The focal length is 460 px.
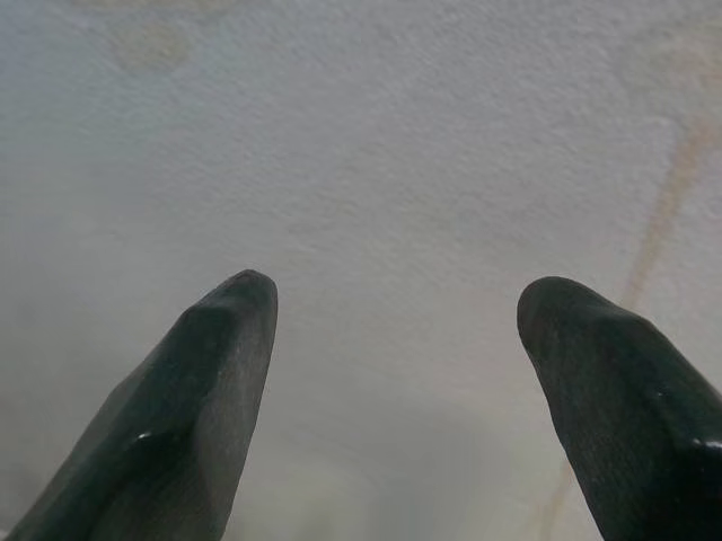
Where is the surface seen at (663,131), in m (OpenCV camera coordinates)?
(0.112, -0.049, 0.169)

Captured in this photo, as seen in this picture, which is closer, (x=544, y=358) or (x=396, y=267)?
(x=544, y=358)

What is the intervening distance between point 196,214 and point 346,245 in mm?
84

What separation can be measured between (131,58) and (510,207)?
179mm

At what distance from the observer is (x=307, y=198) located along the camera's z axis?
8.81 inches

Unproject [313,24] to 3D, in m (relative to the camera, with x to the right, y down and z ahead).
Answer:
(-0.018, -0.092, 0.175)

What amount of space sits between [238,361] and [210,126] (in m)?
0.170

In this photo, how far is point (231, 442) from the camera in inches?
2.75

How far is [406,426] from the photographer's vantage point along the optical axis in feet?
1.021

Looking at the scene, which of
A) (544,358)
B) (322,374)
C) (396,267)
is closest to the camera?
(544,358)

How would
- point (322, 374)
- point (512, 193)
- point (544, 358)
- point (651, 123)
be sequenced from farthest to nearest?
point (322, 374), point (512, 193), point (651, 123), point (544, 358)

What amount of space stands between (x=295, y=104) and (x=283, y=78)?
0.011 m

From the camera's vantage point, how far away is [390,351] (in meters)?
0.273

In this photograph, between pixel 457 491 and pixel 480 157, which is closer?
pixel 480 157

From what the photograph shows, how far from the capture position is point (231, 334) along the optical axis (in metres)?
0.071

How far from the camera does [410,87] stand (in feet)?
0.592

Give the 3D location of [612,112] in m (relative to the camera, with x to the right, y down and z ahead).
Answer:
(0.093, -0.056, 0.169)

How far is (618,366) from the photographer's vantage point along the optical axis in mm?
67

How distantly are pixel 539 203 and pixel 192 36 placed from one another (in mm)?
162

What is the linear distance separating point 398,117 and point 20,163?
216 mm

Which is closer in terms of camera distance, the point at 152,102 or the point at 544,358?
the point at 544,358

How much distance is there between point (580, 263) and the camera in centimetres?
20.8

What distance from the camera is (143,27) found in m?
0.193
